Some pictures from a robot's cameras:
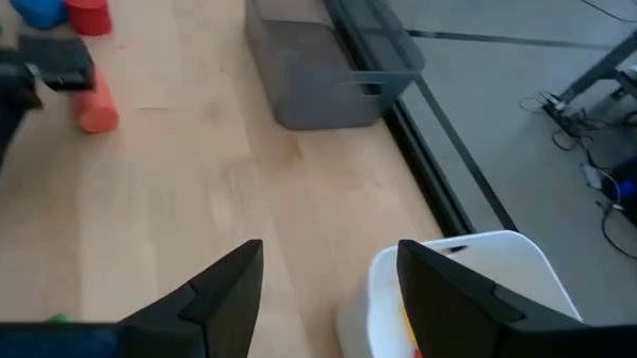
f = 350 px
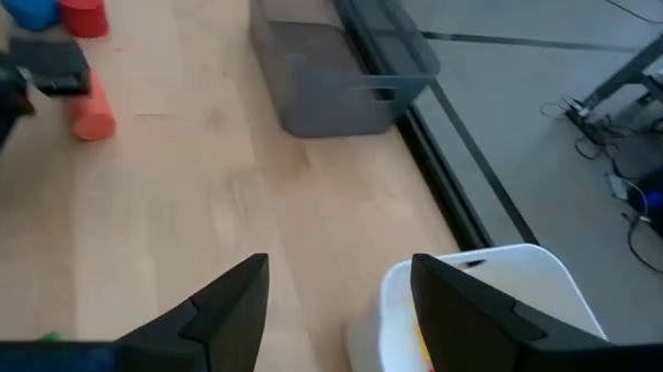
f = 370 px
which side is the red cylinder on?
left
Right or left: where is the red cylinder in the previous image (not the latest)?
left
